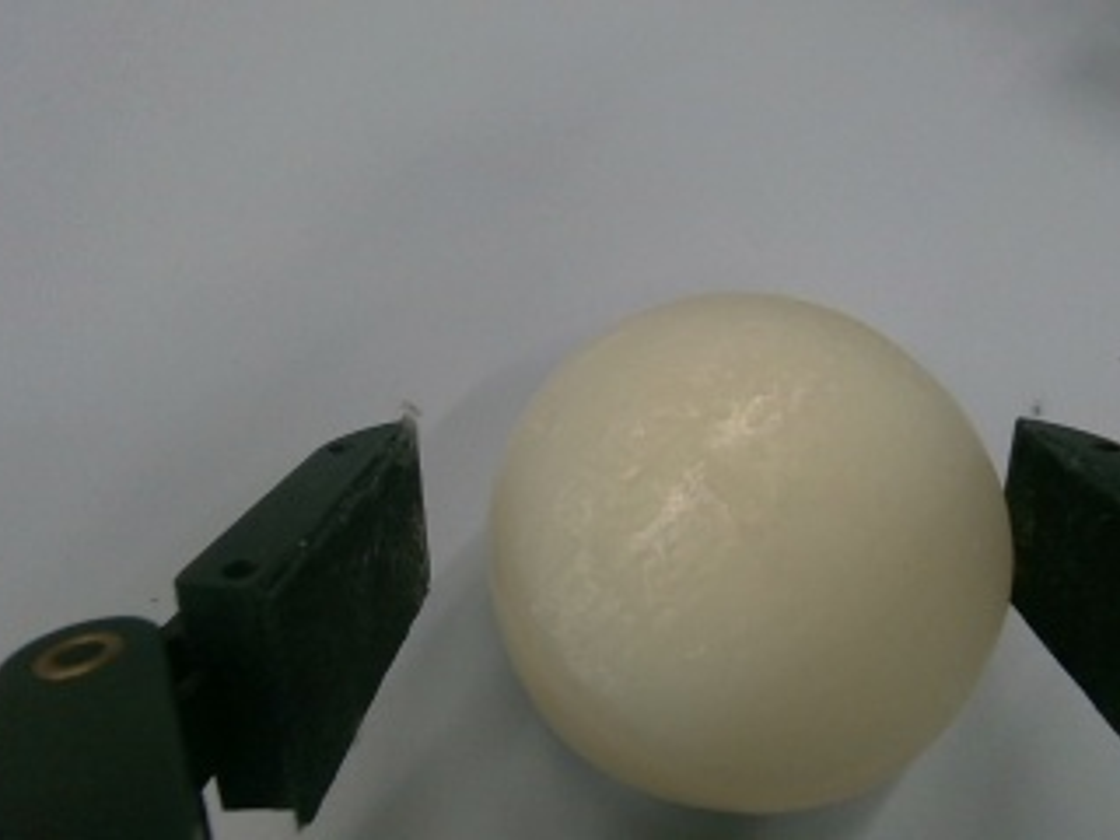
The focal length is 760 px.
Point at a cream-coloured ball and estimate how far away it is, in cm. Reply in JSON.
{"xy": [754, 523], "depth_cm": 8.9}
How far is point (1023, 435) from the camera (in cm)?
9.1
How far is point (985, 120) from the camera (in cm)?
16.4
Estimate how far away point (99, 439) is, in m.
0.128
